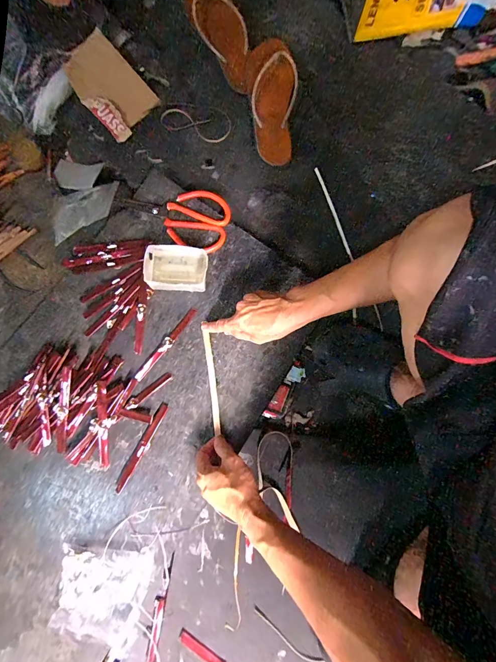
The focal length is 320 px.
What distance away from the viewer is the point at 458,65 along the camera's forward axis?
2.181 ft

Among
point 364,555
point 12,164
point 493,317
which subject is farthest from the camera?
point 12,164

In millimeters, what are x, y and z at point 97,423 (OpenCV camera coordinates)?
(-243, 148, 504)

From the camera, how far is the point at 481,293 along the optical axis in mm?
207

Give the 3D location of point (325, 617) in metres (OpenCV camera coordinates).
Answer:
(0.072, 0.265, 0.292)

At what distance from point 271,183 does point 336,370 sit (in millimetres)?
390

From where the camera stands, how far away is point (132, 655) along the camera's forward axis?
0.480 metres

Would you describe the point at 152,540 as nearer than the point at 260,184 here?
Yes

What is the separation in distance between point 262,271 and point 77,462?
1.479ft

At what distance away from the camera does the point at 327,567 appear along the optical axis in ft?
1.076

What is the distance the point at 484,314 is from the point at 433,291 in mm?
36

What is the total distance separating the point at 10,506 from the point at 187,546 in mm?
302

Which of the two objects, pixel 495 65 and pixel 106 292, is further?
pixel 495 65

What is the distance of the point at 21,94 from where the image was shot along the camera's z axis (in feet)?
1.911

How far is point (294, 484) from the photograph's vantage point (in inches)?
20.81

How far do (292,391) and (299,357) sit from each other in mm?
63

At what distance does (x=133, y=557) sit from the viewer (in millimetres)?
485

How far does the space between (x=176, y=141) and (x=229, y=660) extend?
35.06 inches

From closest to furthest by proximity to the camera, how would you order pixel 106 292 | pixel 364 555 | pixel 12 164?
pixel 364 555, pixel 106 292, pixel 12 164

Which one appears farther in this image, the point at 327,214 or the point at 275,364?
the point at 327,214

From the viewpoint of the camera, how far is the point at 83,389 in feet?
1.694

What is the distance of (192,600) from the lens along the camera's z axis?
1.617 feet

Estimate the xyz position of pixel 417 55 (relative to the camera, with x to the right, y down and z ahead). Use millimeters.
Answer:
(361, -585, 677)
